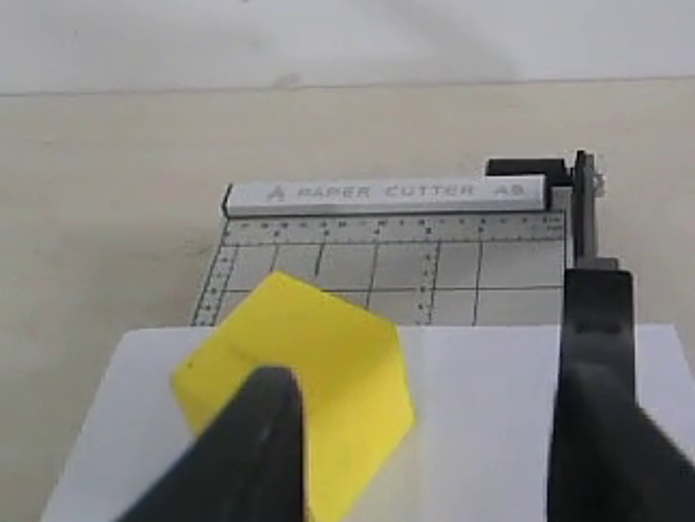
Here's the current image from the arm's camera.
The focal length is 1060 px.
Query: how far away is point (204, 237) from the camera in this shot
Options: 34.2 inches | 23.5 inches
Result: 23.5 inches
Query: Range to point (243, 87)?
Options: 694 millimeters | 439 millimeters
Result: 694 millimeters
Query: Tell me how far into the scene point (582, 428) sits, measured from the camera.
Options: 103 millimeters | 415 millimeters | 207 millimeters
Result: 103 millimeters
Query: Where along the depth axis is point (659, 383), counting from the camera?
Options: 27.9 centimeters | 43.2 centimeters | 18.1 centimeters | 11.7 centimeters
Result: 43.2 centimeters
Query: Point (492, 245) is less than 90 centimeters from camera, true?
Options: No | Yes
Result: Yes
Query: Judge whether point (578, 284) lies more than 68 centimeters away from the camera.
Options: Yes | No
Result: No
